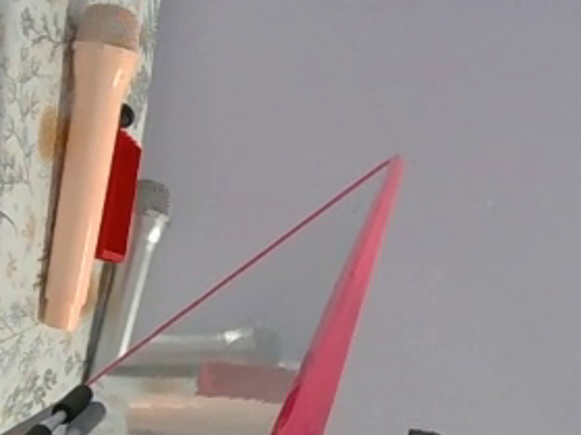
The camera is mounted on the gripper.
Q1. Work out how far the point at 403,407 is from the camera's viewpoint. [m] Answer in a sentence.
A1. Looking through the camera, the point at 403,407 is about 0.872 m away.

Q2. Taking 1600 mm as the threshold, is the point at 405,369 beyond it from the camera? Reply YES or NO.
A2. NO

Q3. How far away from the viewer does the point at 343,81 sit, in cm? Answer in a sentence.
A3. The distance between the lens and the point at 343,81 is 88.4 cm.

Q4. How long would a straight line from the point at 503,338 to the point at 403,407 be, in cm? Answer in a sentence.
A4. The vector from the point at 503,338 to the point at 403,407 has a length of 11.3 cm.

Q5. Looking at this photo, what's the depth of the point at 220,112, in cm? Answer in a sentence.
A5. Seen from the camera, the point at 220,112 lies at a depth of 89.5 cm.

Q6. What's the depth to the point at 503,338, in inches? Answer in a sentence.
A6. Relative to the camera, the point at 503,338 sits at a depth of 34.2 in.

